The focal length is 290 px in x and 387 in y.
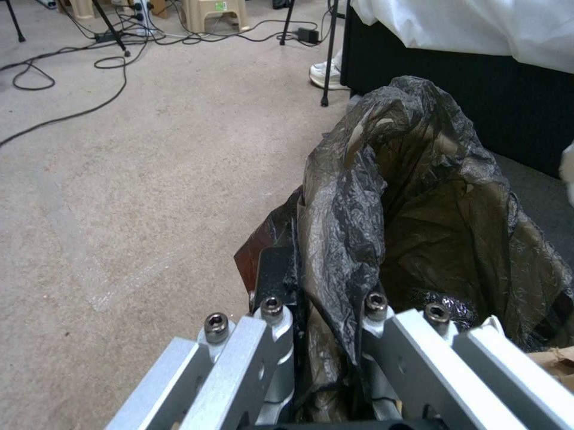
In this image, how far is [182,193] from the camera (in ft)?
2.60

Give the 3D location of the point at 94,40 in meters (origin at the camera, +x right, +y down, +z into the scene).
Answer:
(-1.018, -0.708, 1.528)

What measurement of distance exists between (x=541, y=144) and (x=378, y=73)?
1.098 feet

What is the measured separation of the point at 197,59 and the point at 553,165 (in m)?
1.40

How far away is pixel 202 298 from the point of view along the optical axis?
58.8 cm

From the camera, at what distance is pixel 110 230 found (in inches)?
27.51

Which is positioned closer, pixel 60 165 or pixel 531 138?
pixel 531 138

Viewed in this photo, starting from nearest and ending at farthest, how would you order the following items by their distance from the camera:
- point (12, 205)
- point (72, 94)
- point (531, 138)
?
point (531, 138) < point (12, 205) < point (72, 94)

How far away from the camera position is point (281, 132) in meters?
1.02

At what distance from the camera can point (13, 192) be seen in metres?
0.77

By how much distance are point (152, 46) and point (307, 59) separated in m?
0.82

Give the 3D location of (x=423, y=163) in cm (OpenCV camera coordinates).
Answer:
(8.5, -2.6, 18.0)

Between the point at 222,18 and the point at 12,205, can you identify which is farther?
the point at 222,18

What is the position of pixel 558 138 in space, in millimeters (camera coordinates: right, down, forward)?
(476, -106, 507)

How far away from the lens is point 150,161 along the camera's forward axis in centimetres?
88.0

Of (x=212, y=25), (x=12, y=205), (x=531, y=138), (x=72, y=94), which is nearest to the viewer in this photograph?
(x=531, y=138)

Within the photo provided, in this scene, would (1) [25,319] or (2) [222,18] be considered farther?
(2) [222,18]

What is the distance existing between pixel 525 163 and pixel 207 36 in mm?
1609

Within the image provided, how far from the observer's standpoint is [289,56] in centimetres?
152.2

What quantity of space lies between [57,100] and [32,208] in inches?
21.22

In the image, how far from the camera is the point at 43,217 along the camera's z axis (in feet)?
2.35

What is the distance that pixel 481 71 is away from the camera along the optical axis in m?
0.54

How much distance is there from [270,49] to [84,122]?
946 mm
